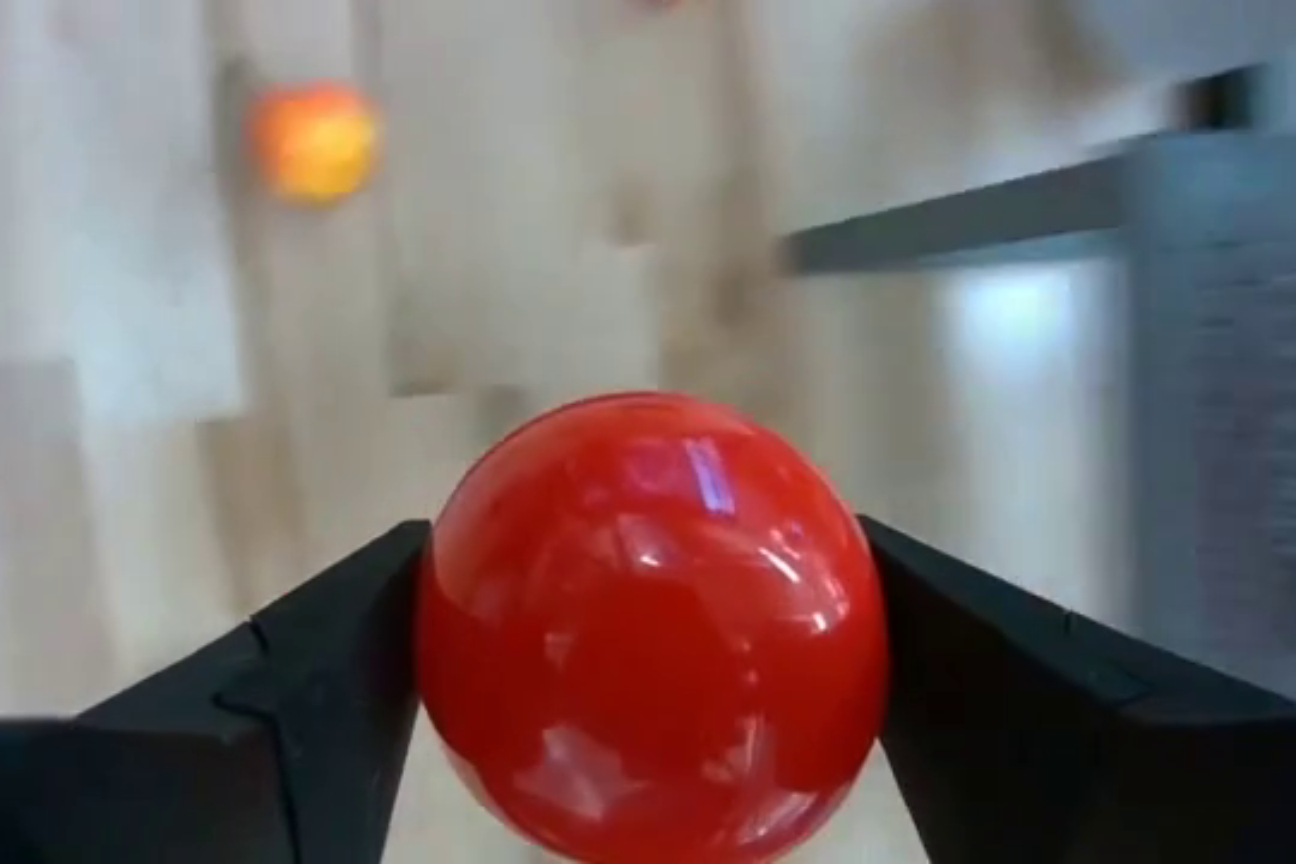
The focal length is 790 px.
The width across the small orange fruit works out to 0.032 m.
